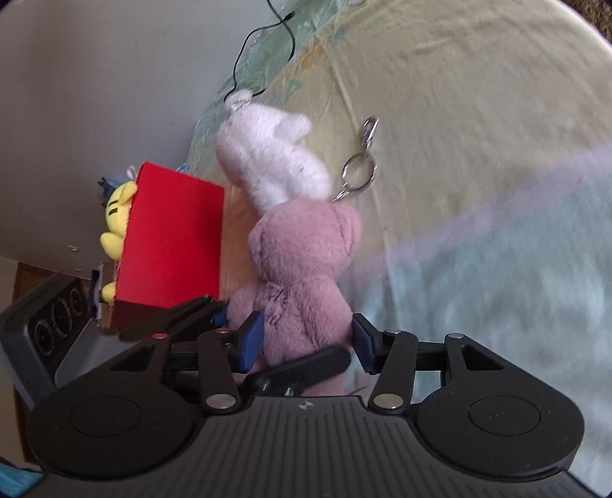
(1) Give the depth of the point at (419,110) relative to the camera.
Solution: 6.2 in
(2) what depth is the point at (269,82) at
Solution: 14.9 in
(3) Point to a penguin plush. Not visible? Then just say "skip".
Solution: skip
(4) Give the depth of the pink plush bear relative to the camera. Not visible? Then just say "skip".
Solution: 6.1 in
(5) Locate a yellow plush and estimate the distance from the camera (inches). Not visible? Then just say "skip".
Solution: (114,214), 11.3 in
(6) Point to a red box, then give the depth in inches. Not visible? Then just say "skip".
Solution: (172,238), 12.7 in
